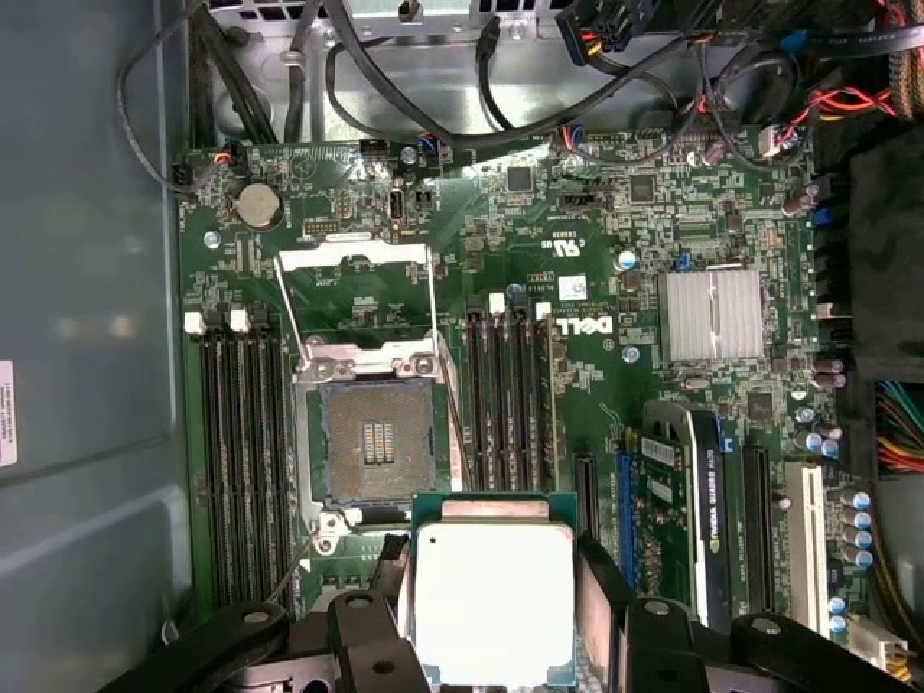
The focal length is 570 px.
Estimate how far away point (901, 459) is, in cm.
23.9
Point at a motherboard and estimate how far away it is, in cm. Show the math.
Location: (527, 364)
Edge pixels: (185, 393), (836, 386)
Size in the image = sqrt((836 - 185)**2 + (393 - 386)**2) = 651 px
Actual size ~ 30.5 cm
Distance = focal length * actual size / size in the image = 570 * 30.5 / 651 = 26.7 cm
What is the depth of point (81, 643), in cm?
19.4
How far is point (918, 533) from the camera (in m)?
0.25
